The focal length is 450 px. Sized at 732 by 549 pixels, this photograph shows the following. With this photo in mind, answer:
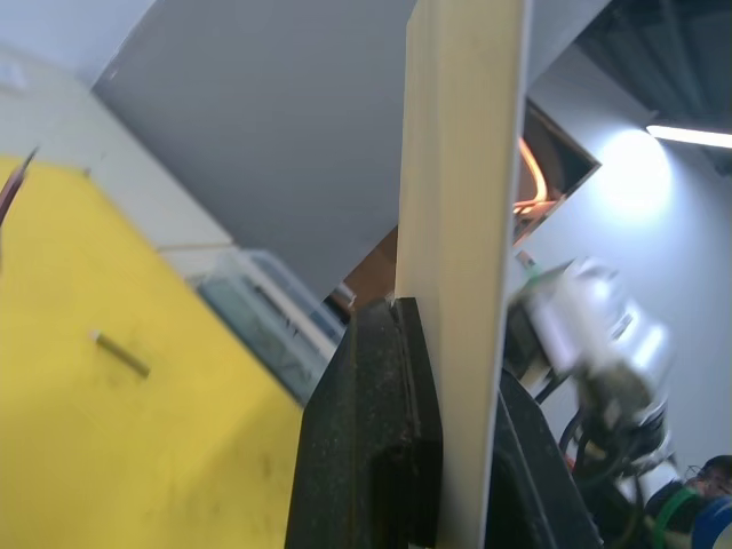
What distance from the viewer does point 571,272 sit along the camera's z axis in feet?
0.71

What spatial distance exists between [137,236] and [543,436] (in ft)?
1.59

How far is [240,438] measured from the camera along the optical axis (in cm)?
35.2

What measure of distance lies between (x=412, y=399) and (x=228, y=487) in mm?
294

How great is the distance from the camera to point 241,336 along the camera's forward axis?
472 mm

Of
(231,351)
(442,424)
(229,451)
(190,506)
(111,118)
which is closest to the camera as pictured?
(442,424)

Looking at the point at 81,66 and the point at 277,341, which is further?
the point at 81,66

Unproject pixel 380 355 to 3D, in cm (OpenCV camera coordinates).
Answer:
(0.2, 1.2, 6.7)

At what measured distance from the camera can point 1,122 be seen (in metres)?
0.47

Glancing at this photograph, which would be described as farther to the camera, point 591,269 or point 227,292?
point 227,292

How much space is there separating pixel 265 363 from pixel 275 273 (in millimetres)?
149

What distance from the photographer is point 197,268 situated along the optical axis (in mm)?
545

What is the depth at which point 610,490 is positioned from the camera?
0.32m

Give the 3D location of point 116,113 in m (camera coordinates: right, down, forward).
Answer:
(-0.448, -0.289, 0.794)

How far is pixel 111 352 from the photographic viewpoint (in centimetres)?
31.8

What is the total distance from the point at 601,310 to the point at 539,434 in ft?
0.58

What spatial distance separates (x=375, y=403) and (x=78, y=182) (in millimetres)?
509

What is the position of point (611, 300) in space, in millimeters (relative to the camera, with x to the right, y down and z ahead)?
(121, 12, 222)

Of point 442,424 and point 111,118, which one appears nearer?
point 442,424

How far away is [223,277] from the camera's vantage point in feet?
1.55

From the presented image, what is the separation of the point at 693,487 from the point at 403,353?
349 mm

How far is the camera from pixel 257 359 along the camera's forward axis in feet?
1.54

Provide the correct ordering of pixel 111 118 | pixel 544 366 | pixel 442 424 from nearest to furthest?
1. pixel 442 424
2. pixel 544 366
3. pixel 111 118
